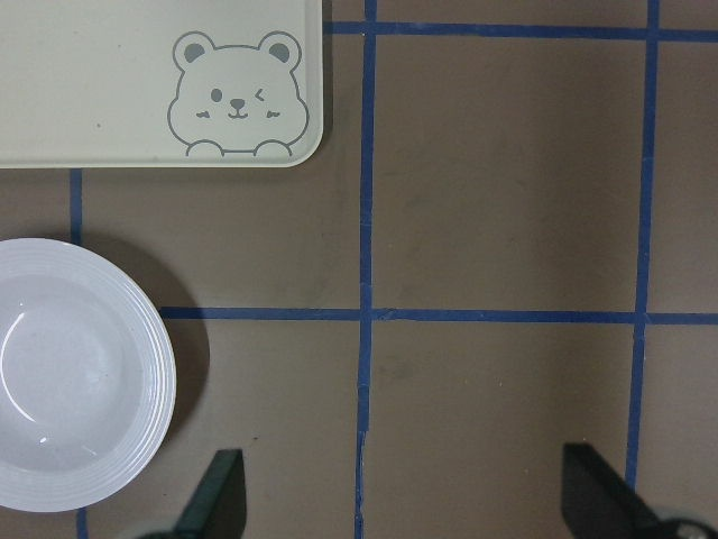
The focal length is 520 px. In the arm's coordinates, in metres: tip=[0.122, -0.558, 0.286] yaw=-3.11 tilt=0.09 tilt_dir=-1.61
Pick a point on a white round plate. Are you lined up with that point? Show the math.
White round plate: at (88, 382)
Where the gripper would land: (375, 335)
Gap right in the picture ≈ -0.241 m
Gap up in the picture ≈ -0.034 m
Picture right, in the arm's axes = (cos(yaw), sin(yaw)) = (cos(-3.11), sin(-3.11)) = (-1.000, -0.032)
Picture up, in the arm's axes = (-sin(yaw), cos(yaw)) = (0.032, -1.000)
Move = gap right * picture right + gap up * picture up = -0.241 * (-1.000, -0.032) + (-0.034) * (0.032, -1.000) = (0.240, 0.042) m
New position = tip + move = (0.122, -0.558) + (0.240, 0.042) = (0.362, -0.516) m
Length of the move = sqrt(0.240^2 + 0.042^2) = 0.244 m
Lined up (within 0.02 m)? 0.244 >= 0.02, so no
